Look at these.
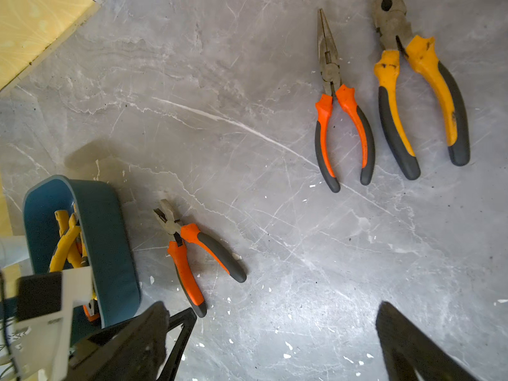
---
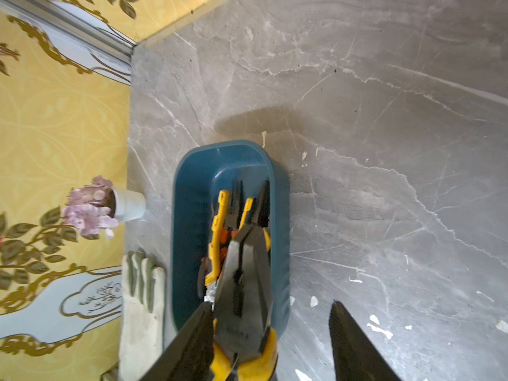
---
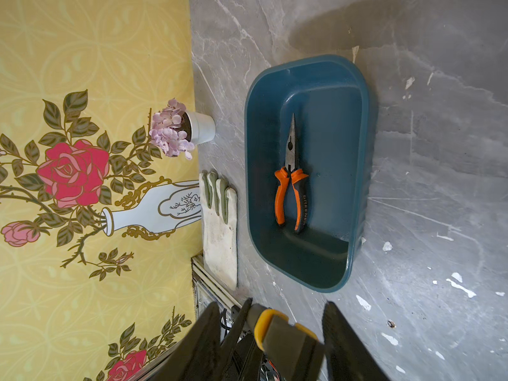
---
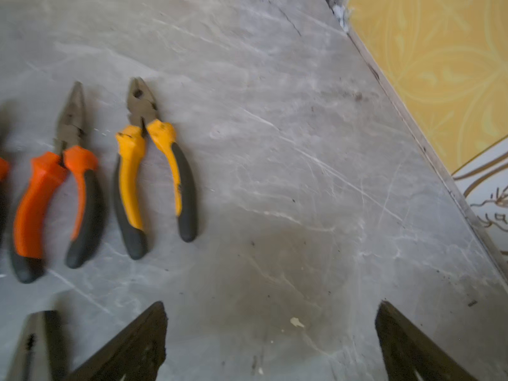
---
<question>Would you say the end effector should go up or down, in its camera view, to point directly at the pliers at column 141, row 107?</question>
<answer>up</answer>
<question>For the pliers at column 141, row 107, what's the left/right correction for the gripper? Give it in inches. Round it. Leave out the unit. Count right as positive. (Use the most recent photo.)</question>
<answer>-5</answer>
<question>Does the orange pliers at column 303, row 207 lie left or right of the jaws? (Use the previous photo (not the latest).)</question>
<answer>right</answer>
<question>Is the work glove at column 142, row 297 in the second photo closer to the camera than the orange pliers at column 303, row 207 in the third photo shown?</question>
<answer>nope</answer>
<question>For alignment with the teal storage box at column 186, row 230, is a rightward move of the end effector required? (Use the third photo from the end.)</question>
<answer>nope</answer>
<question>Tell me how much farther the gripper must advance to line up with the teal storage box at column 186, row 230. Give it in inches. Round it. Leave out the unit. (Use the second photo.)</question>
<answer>8</answer>
